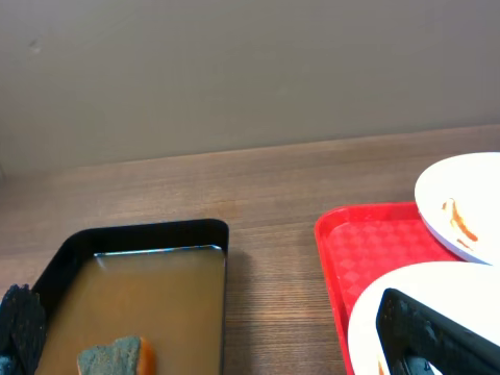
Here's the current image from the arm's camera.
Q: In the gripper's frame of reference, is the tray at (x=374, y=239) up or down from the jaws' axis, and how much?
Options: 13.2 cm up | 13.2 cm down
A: 13.2 cm down
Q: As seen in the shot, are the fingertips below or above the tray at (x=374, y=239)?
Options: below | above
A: below
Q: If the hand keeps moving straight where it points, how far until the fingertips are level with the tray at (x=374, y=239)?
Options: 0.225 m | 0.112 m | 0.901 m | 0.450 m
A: 0.225 m
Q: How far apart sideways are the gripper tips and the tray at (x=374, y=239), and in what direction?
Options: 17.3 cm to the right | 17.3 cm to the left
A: 17.3 cm to the right
